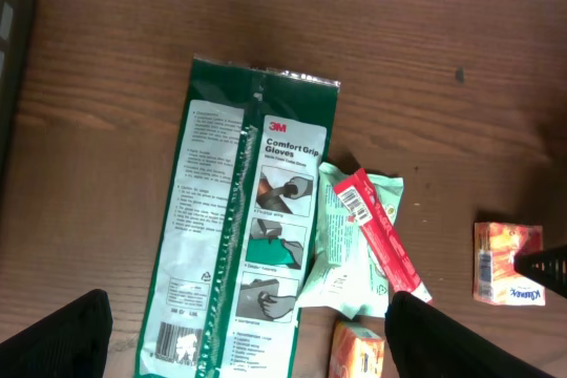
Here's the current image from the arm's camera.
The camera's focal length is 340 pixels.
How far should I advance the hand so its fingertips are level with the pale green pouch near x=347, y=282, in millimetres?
152

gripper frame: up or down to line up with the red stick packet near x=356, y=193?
down

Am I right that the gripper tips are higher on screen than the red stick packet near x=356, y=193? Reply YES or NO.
NO.

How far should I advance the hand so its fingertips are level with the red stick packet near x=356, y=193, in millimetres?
184

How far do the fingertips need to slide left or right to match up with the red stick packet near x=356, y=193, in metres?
0.092 to the right

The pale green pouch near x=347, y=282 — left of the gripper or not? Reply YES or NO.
NO.

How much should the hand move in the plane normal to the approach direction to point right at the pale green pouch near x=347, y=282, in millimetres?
85 to the right / 123 down

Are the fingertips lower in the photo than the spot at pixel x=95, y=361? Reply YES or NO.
NO.

